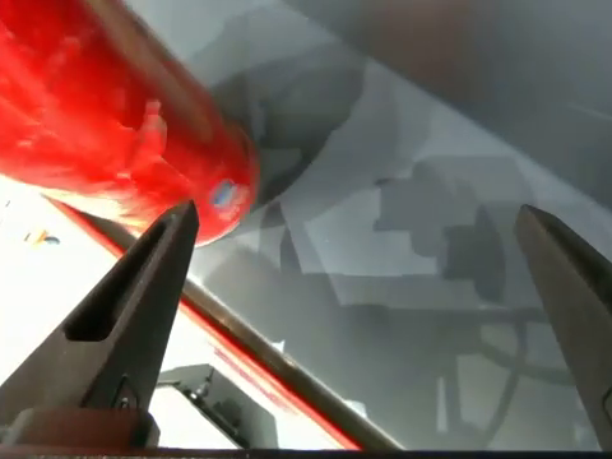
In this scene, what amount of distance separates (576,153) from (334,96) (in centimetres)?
12.4

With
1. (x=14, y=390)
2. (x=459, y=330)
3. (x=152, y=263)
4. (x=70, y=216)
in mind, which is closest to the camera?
(x=14, y=390)

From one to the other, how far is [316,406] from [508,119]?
0.541ft

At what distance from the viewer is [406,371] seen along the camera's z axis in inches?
6.94

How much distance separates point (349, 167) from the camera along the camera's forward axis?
20.5 centimetres

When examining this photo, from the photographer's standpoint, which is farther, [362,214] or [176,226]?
[362,214]

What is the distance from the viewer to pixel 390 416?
0.566 feet

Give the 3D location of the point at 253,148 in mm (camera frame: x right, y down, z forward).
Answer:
(-26, -40, 206)

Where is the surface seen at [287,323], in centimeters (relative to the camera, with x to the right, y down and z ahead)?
(-0.8, 4.2, 18.7)

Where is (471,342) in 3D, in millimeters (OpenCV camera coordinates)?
(72, 49, 177)

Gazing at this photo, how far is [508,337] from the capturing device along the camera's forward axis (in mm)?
176

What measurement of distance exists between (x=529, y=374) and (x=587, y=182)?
3.71 inches

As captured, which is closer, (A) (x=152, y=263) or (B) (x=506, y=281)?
(A) (x=152, y=263)

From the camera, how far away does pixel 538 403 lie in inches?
6.62

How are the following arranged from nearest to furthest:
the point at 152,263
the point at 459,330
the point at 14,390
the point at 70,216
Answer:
the point at 14,390 → the point at 152,263 → the point at 459,330 → the point at 70,216

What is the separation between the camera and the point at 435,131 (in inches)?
8.11

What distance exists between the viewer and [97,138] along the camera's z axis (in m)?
0.119

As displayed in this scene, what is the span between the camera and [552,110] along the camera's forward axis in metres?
0.203

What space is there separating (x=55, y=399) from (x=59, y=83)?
0.075 m

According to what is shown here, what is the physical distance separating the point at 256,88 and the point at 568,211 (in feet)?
0.551

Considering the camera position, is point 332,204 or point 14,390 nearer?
point 14,390

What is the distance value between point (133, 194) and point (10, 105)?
4.9cm

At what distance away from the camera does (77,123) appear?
0.112m
